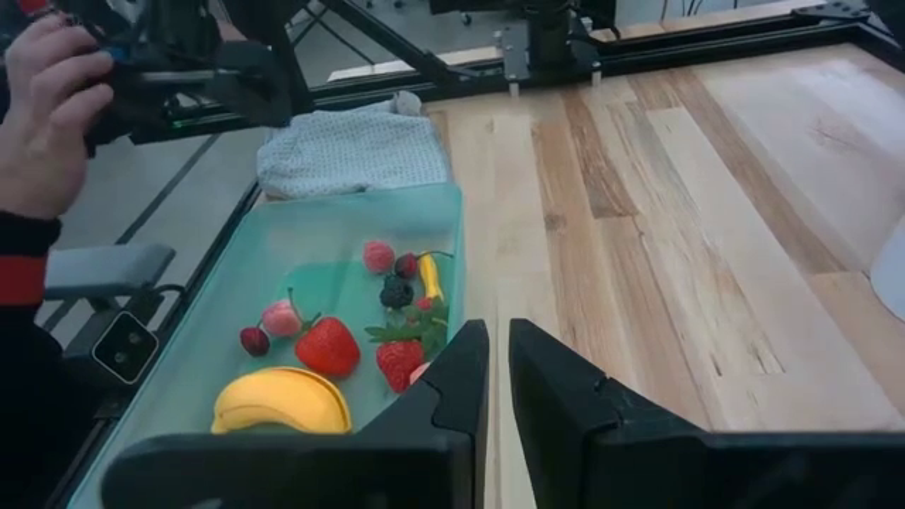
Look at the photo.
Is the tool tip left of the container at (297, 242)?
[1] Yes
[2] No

[2] No

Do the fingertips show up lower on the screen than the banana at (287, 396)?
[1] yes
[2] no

[2] no

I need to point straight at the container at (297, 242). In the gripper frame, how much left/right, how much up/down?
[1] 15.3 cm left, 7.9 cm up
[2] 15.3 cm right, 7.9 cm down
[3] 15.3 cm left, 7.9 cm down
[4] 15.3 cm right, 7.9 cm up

[3] 15.3 cm left, 7.9 cm down

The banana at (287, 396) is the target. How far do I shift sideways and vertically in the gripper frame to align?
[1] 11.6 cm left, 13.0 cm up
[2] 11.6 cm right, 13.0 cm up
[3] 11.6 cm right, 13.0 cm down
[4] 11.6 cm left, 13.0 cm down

[4] 11.6 cm left, 13.0 cm down

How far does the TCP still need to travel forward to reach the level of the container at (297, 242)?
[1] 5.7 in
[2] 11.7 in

[2] 11.7 in

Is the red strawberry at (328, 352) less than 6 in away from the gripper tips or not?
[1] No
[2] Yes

[1] No

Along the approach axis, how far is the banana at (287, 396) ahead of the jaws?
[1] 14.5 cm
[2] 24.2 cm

[1] 14.5 cm

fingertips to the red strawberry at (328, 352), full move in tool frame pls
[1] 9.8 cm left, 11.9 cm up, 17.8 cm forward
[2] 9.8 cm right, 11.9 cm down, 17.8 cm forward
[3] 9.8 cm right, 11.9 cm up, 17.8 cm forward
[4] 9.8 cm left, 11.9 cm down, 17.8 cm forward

[4] 9.8 cm left, 11.9 cm down, 17.8 cm forward

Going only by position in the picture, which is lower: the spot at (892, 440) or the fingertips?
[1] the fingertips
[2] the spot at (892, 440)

[2] the spot at (892, 440)

